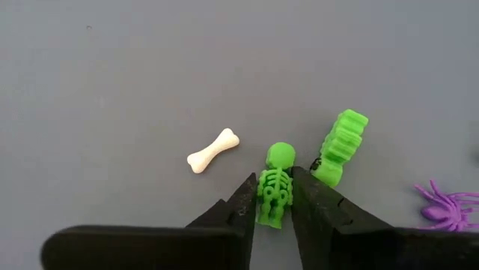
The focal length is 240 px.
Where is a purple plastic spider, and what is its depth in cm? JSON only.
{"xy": [448, 206], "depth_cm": 9.6}
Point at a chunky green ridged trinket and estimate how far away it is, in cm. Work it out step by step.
Location: (340, 146)
Edges: (325, 138), (353, 155)
Span in the image = sqrt((353 - 325)^2 + (155 - 138)^2) = 33 px
Physical span ≈ 1.3 cm
Depth = focal length * physical span / span in the image = 240 * 1.3 / 33 = 9.5 cm
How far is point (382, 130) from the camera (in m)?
0.11
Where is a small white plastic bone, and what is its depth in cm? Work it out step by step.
Location: (213, 151)
Edges: (191, 167), (234, 133)
Span in the image = sqrt((234 - 191)^2 + (167 - 133)^2) = 55 px
Physical span ≈ 2.3 cm
Depth = focal length * physical span / span in the image = 240 * 2.3 / 55 = 10.0 cm
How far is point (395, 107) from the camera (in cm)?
11.0
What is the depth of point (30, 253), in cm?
9.4
